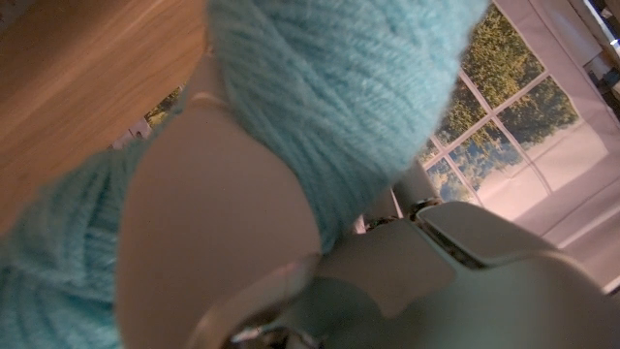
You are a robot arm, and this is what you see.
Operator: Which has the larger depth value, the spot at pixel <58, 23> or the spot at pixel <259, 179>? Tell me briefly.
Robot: Farther: the spot at pixel <58, 23>
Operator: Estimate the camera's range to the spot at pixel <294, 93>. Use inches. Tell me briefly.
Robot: Around 2.7 inches.
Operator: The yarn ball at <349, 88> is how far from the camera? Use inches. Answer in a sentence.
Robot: It's 2.7 inches away.
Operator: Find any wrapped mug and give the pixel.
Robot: I'd need a view that shows the wrapped mug, and this one doesn't.
